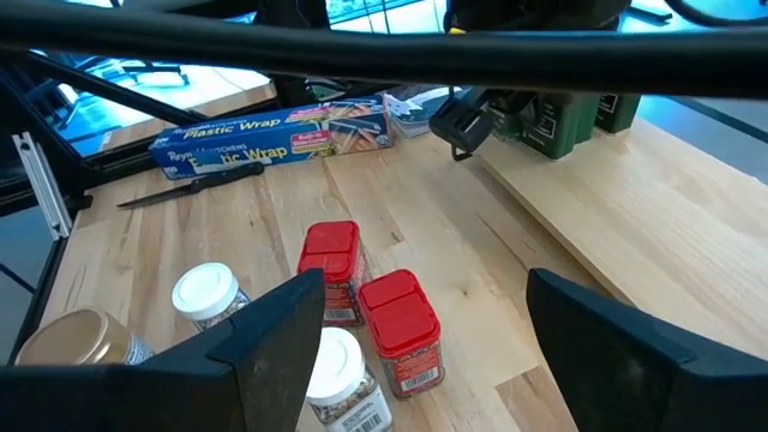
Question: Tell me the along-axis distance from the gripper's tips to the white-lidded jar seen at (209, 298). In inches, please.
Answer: approximately 5.7 in

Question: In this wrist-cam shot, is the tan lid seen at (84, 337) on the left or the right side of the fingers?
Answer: left

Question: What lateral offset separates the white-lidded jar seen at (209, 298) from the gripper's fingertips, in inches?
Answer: left 5.6 in

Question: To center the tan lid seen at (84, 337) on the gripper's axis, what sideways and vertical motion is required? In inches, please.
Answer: left 8.7 in, down 4.4 in

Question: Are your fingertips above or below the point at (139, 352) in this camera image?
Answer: above

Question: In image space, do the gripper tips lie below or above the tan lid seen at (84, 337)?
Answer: above

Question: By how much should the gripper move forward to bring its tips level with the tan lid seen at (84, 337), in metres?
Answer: approximately 0.122 m

